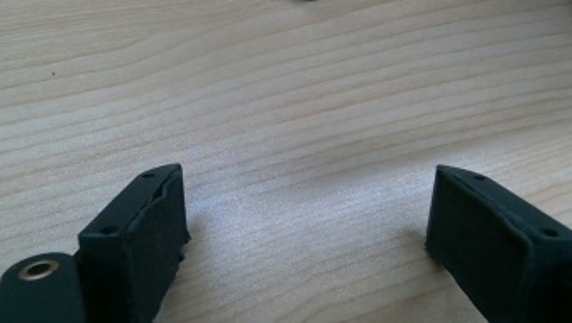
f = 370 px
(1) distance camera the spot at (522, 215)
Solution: Approximately 68 millimeters.
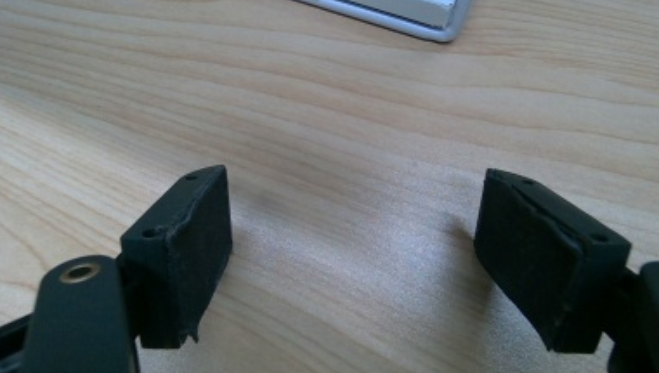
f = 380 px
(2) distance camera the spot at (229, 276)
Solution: Approximately 100 millimeters.
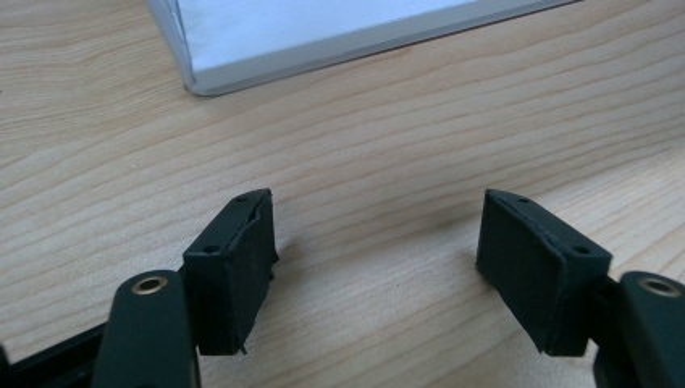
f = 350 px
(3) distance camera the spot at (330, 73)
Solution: Approximately 150 millimeters.
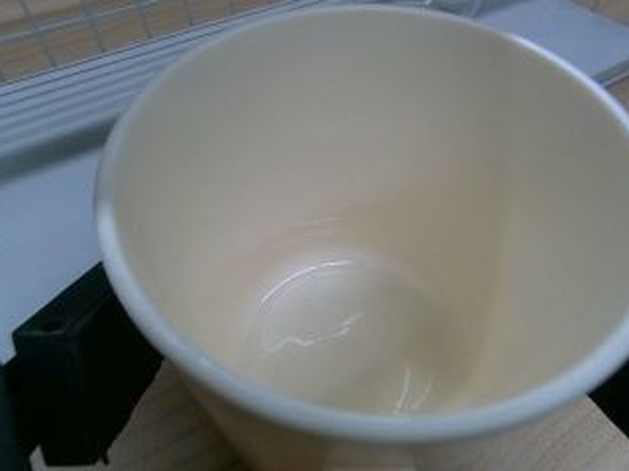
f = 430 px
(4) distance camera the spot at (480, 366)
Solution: Approximately 103 millimeters.
